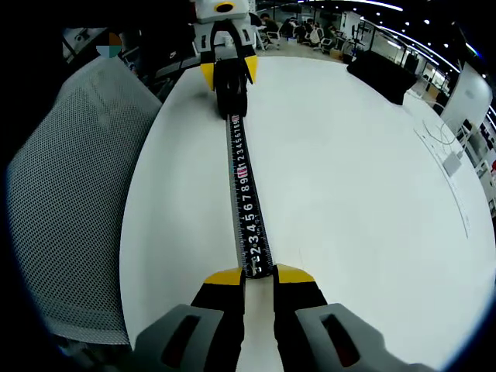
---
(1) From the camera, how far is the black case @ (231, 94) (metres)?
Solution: About 0.198 m
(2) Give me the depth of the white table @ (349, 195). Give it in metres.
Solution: About 0.162 m
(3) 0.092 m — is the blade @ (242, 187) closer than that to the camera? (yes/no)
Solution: No
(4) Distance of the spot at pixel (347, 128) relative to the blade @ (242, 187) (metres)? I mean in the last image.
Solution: About 0.196 m
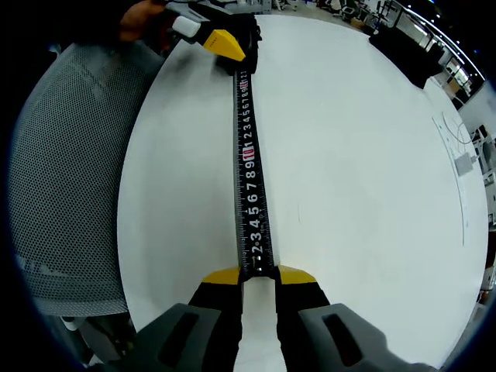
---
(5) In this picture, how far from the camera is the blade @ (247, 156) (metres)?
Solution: About 0.140 m
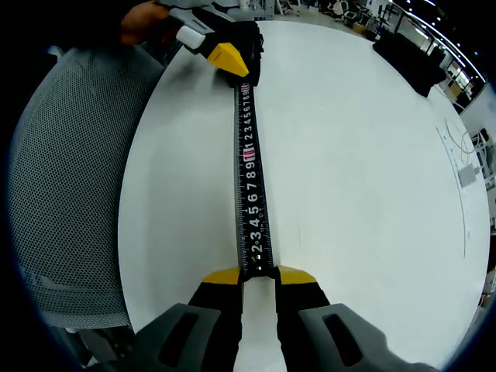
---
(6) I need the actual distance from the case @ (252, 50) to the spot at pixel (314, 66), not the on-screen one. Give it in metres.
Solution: About 0.129 m
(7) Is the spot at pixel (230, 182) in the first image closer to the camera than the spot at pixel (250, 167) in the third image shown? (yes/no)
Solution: No
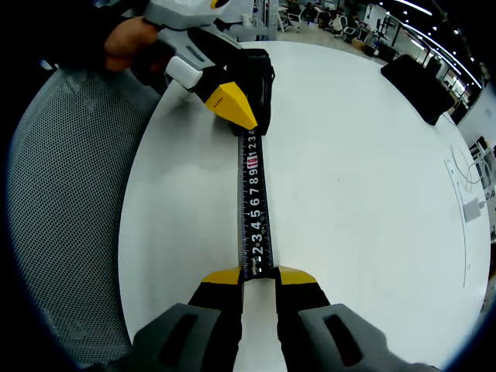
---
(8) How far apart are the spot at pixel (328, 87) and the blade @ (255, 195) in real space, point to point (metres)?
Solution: About 0.241 m
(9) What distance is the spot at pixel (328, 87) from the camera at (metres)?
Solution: About 0.226 m
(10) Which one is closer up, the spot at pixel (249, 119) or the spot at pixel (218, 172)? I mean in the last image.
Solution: The spot at pixel (249, 119)
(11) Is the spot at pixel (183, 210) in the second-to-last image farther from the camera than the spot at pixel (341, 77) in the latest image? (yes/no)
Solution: No
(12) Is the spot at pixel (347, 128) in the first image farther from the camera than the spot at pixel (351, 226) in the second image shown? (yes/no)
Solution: Yes
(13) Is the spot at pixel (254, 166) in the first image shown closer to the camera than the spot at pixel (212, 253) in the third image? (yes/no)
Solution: No
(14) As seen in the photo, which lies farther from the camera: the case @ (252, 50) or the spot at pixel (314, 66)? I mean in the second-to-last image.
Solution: The spot at pixel (314, 66)
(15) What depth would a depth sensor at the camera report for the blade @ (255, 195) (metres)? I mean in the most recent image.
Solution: About 0.138 m
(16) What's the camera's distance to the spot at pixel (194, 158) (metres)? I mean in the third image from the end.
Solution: About 0.153 m
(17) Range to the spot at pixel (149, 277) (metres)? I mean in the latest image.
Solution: About 0.121 m
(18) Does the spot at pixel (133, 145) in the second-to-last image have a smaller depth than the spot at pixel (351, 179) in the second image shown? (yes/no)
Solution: No
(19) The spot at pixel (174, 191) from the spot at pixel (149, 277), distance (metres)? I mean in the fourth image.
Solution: About 0.094 m
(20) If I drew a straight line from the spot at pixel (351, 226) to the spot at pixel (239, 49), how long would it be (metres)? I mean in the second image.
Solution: About 0.212 m
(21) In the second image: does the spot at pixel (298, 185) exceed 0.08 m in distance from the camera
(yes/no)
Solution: Yes
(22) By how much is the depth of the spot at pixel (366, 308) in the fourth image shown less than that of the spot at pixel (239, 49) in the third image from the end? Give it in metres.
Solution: 0.026 m
